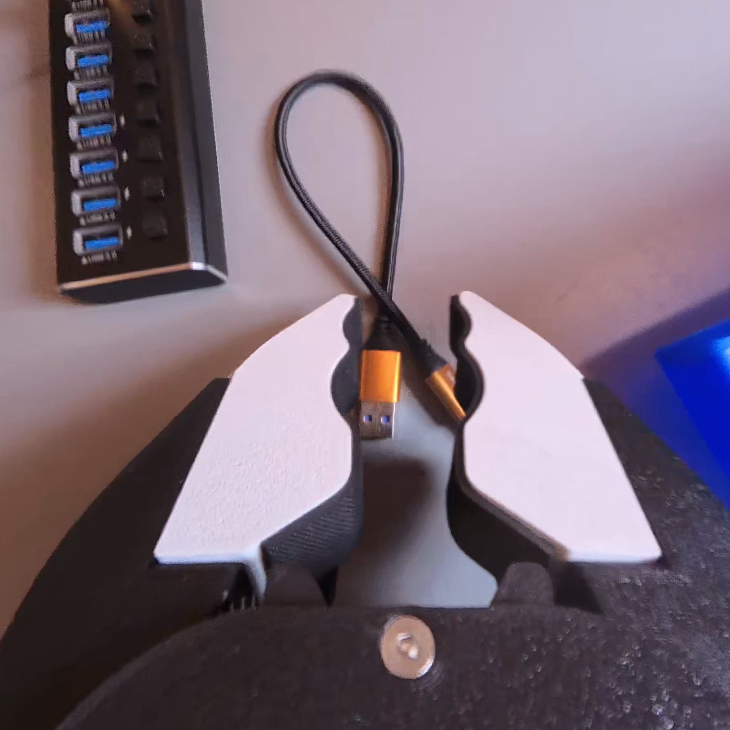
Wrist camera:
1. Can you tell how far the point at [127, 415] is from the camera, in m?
0.175m.
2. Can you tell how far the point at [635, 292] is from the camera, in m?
0.153m.
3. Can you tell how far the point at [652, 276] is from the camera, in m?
0.153m.
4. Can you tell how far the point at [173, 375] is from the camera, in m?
0.174m.
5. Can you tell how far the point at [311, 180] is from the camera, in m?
0.173m.
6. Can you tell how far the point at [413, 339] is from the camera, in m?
0.159m.
